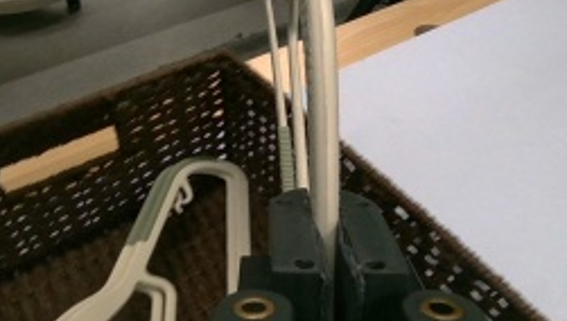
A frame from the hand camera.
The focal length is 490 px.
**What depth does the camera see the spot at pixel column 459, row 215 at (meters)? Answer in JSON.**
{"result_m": 0.412}

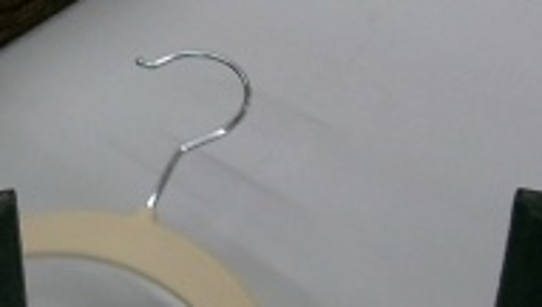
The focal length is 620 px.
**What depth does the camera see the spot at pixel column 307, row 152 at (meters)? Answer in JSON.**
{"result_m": 0.290}

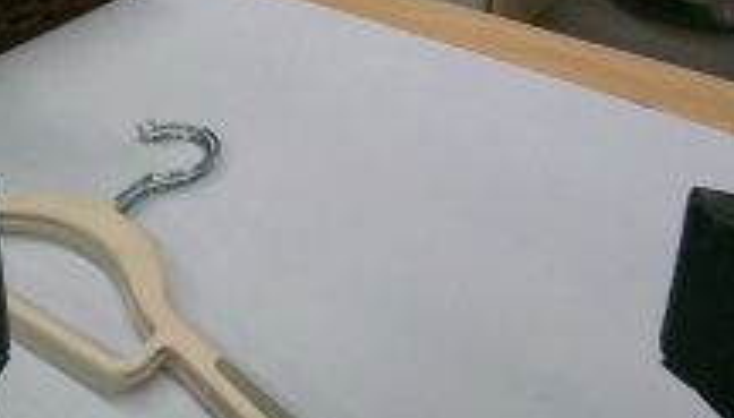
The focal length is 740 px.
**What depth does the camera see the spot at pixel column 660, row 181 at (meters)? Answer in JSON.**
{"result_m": 0.394}

